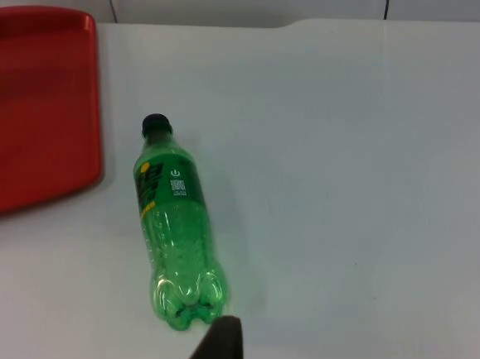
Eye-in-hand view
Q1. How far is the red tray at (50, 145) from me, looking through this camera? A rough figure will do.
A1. 57 cm

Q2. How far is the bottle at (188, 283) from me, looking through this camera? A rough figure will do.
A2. 40 cm

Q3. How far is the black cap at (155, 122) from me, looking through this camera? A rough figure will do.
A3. 53 cm

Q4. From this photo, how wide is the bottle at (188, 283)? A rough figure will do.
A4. 6 cm

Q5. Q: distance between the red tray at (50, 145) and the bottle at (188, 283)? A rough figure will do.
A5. 28 cm

